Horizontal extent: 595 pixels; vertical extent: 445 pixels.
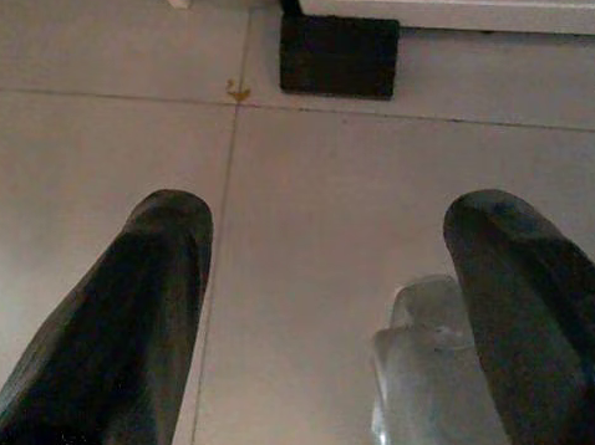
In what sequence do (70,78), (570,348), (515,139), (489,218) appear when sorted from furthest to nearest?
1. (70,78)
2. (515,139)
3. (489,218)
4. (570,348)

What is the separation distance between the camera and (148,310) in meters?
0.067

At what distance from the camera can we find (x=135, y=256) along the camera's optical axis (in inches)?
2.90

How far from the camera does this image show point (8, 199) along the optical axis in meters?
0.545

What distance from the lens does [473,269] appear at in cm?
9.1

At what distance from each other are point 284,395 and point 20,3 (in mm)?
515

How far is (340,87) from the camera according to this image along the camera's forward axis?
473 mm

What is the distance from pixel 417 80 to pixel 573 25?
0.137 m

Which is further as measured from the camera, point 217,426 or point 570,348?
point 217,426

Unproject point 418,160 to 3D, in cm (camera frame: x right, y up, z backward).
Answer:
(11.3, 5.7, -47.0)

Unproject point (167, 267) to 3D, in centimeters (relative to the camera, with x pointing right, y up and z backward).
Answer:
(-1.9, -0.7, -7.5)

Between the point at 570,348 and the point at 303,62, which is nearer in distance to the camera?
the point at 570,348

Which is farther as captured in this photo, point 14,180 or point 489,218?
point 14,180

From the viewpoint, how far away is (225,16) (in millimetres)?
518

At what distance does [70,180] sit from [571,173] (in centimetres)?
49.3

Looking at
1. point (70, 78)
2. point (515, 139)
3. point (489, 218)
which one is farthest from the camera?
point (70, 78)

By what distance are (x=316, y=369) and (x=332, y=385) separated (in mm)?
20

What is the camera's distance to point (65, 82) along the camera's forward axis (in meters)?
0.546

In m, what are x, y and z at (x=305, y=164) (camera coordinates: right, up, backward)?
(0.008, 0.056, -0.493)

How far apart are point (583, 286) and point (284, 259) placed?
0.429 meters

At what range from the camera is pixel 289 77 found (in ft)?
1.568

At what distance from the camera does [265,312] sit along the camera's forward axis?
48.9 centimetres

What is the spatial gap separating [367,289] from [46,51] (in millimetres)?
431
